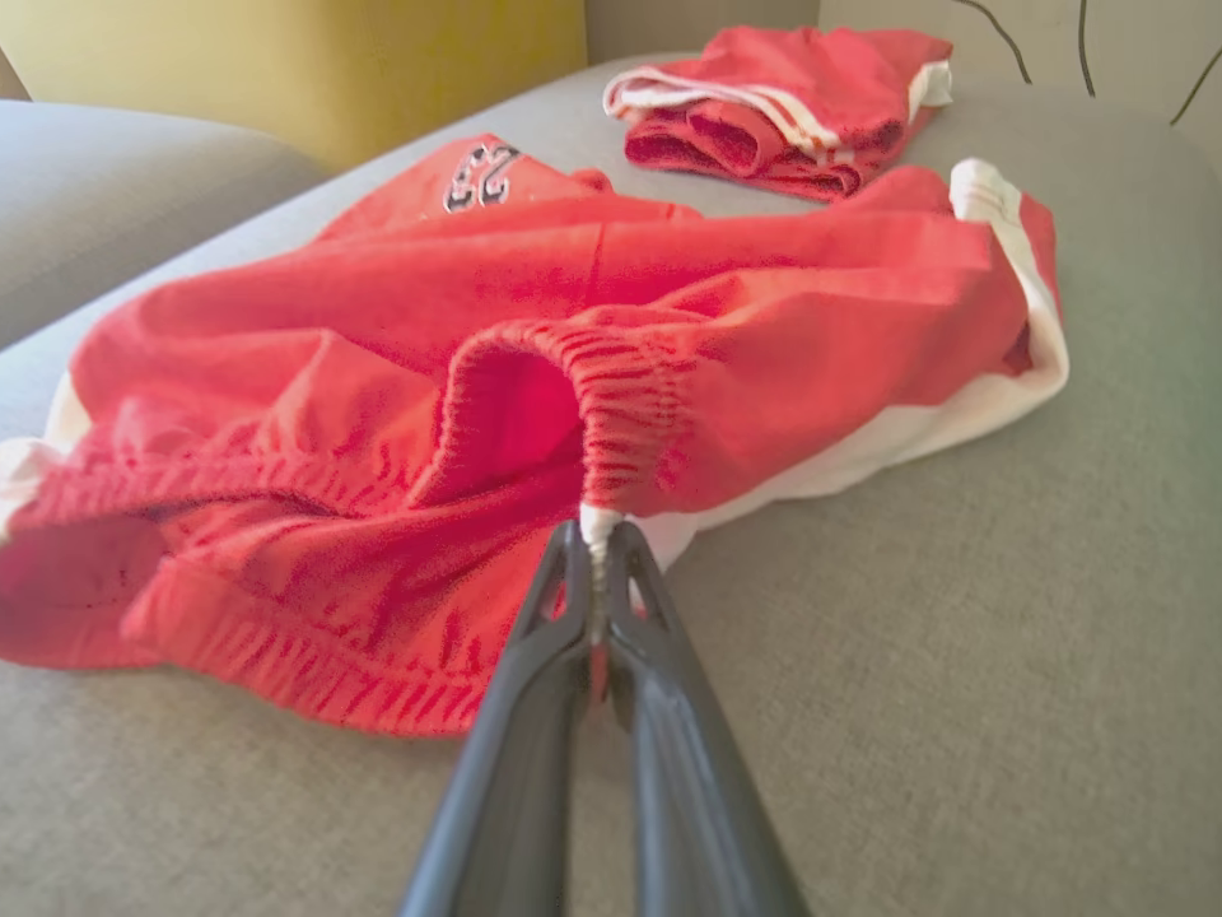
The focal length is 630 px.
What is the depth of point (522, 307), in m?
0.18
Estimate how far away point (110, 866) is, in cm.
11.3
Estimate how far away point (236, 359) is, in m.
0.17
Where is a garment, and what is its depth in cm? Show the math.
Pixel: (495, 278)
Opposite edges: (3, 658), (997, 174)
Size in pixels = √((997 - 3)² + (658 - 174)²) = 1106 px
True size ≈ 31.9 cm
Distance from the camera = focal length · true size / size in pixels = 630 · 31.9 / 1106 = 18.2 cm
